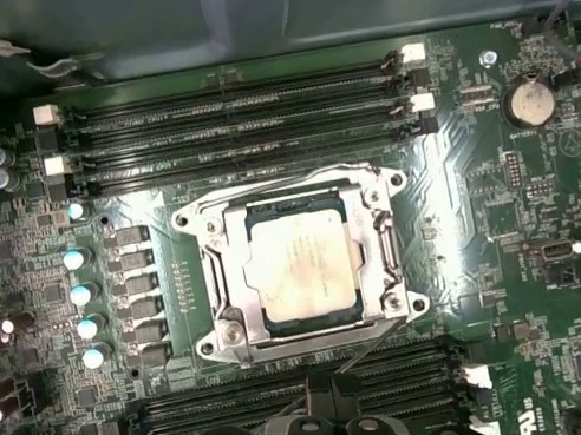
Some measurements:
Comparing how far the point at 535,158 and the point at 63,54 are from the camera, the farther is the point at 535,158.
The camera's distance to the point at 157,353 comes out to 8 inches.
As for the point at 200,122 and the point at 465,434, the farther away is the point at 200,122.
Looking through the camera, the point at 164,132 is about 8 inches away.
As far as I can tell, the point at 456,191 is 8 inches from the camera.
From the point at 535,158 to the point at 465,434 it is 6 inches.
